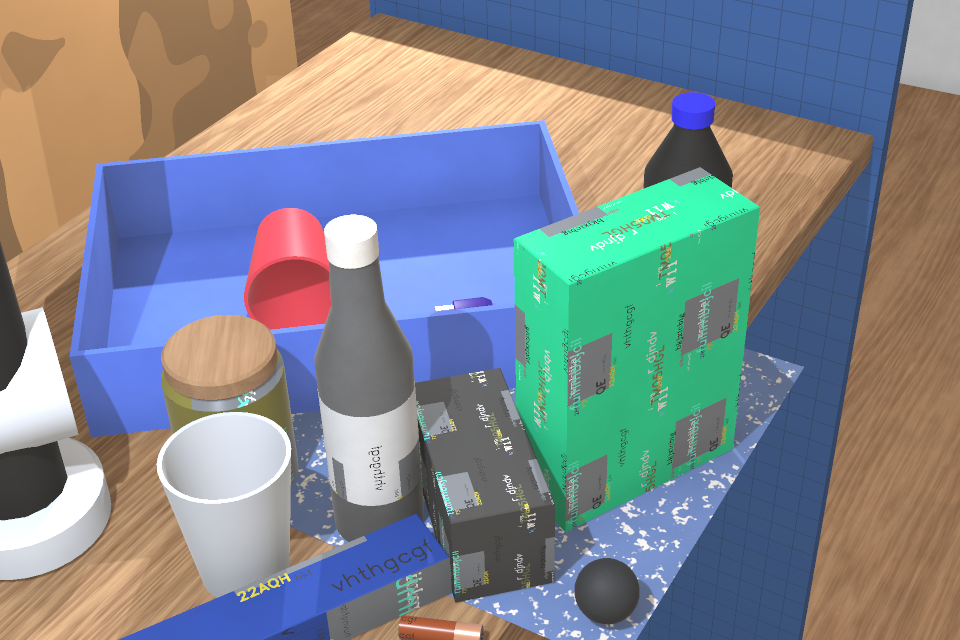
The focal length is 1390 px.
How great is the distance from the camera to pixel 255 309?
1070mm

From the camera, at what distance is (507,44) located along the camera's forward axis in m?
1.479

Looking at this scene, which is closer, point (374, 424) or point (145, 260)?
point (374, 424)

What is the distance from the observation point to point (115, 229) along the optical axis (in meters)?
1.185

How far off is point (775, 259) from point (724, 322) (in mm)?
283

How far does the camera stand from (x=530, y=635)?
6.659ft

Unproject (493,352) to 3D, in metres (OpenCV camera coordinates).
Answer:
(0.010, 0.024, 1.006)

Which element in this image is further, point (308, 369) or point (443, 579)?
point (308, 369)

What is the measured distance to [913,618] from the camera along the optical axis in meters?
2.035

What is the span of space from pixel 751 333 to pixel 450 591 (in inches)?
28.89

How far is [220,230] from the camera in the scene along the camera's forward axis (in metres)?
1.204

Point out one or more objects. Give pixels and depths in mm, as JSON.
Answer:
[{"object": "cup", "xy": [289, 280], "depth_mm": 1121}, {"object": "box", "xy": [484, 486], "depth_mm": 847}]

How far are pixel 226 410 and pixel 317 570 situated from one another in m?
0.116

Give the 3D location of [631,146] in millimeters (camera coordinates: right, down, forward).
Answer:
(142, -163, 1304)

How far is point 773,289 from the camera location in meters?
1.159

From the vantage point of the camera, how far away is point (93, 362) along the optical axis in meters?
0.959

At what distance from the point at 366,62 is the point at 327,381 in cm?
69.9

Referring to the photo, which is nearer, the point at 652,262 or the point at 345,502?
the point at 652,262
